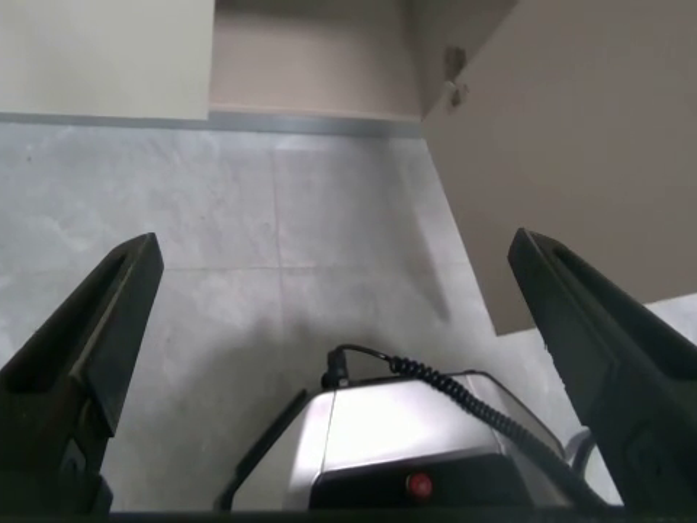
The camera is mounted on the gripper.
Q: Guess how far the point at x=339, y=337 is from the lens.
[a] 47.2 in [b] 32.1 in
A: b
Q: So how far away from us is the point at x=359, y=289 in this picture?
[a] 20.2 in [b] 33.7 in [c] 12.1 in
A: b
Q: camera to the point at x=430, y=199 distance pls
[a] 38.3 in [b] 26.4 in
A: a
